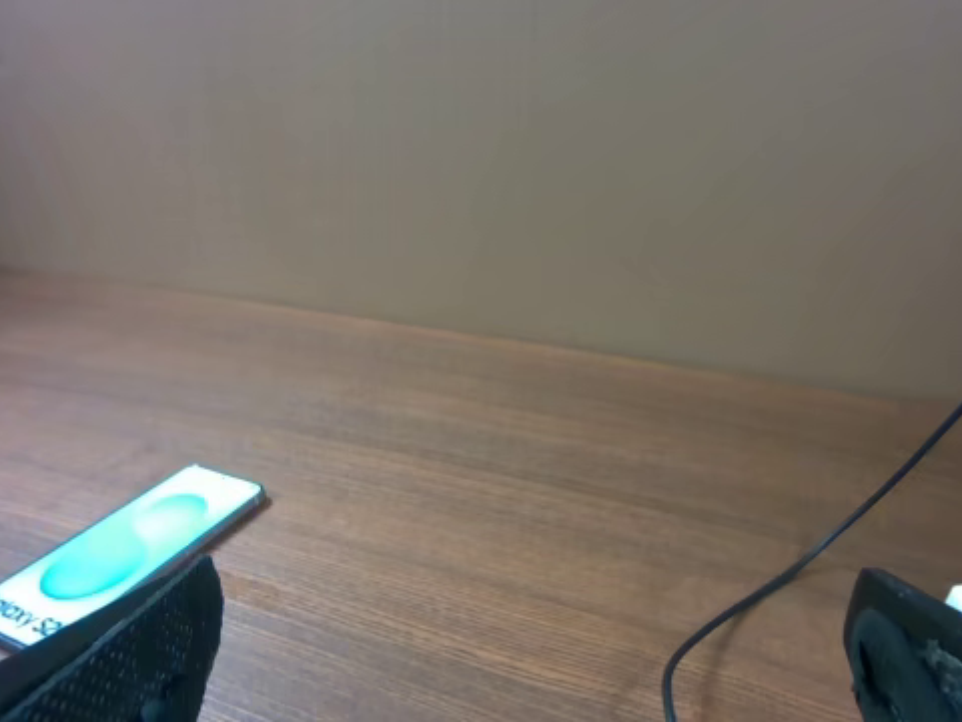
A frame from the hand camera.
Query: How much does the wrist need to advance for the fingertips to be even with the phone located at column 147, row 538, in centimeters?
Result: About 21.8 centimeters.
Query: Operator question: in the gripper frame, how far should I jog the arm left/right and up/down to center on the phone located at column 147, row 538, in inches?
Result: Shift 8.7 inches to the left and 6.9 inches down.
